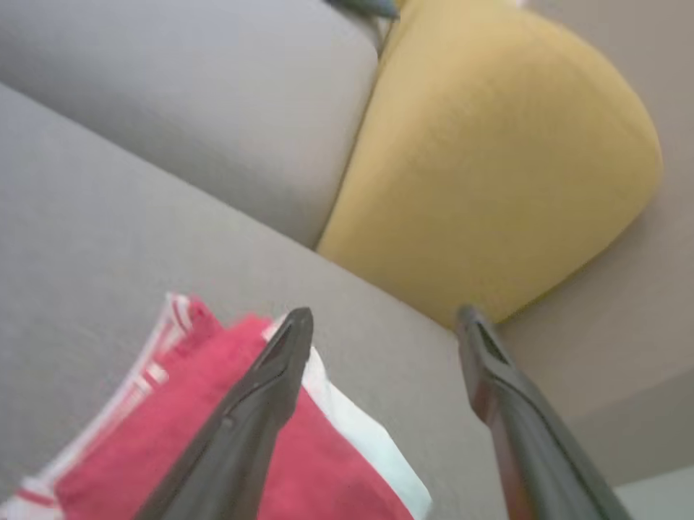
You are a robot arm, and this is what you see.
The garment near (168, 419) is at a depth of 20 centimeters.
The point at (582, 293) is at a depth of 47 centimeters.
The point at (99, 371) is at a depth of 22 centimeters.
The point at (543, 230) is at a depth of 41 centimeters.
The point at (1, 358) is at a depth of 20 centimeters.
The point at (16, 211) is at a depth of 27 centimeters.
